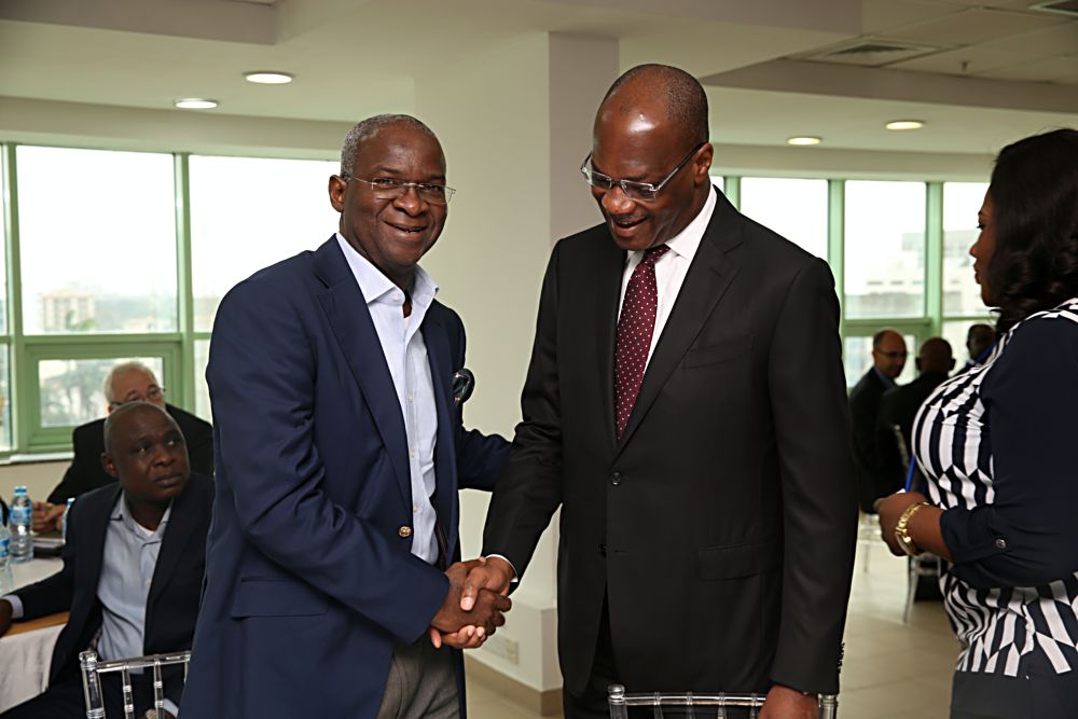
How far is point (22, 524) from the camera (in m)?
3.99
